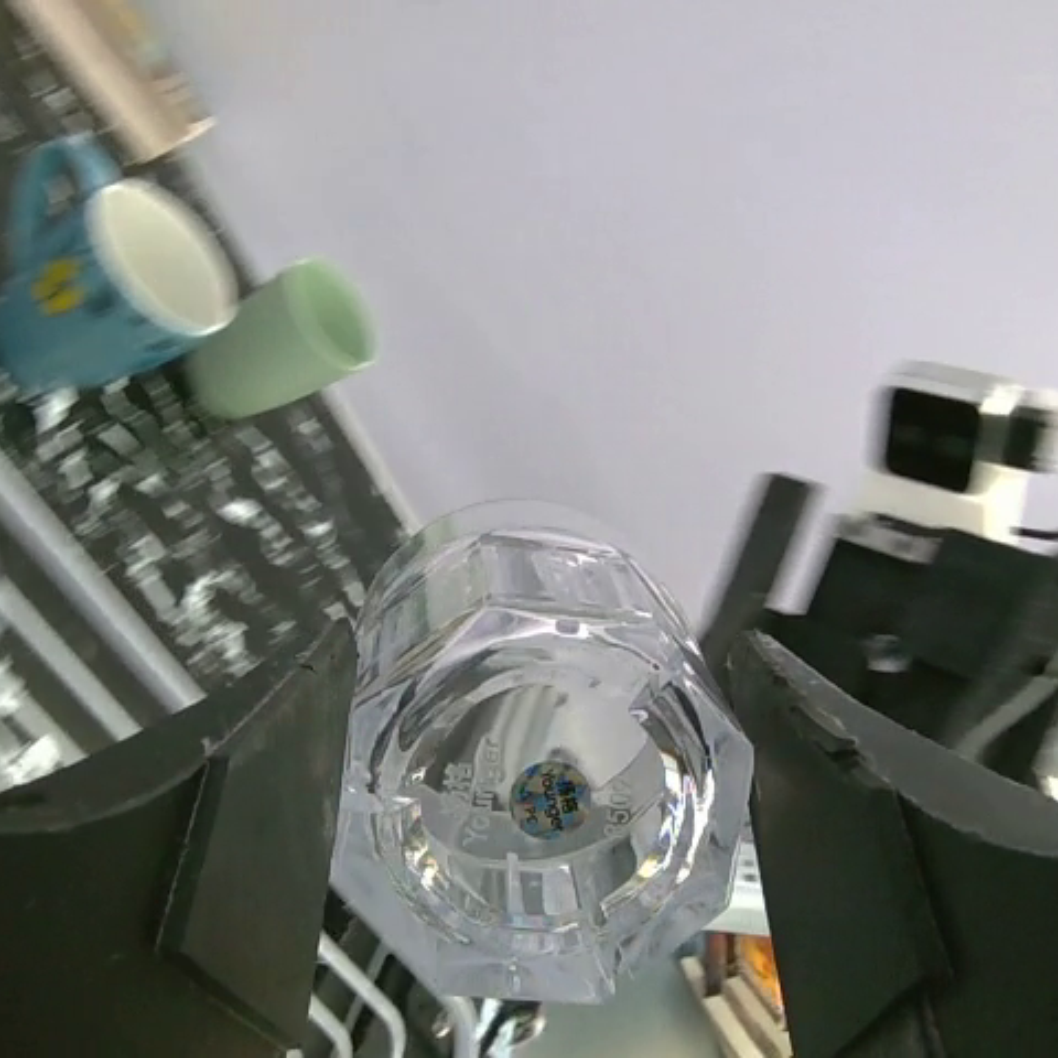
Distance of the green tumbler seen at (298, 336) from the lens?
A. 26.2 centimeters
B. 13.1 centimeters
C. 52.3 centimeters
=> C
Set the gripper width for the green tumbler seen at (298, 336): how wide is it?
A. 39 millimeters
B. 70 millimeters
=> B
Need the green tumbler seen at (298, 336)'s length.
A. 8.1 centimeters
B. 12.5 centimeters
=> B
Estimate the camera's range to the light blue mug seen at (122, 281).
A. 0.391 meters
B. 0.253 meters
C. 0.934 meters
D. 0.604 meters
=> A
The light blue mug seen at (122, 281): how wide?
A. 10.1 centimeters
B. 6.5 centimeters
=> A
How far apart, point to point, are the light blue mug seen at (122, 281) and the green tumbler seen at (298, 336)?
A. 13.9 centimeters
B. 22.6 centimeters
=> A
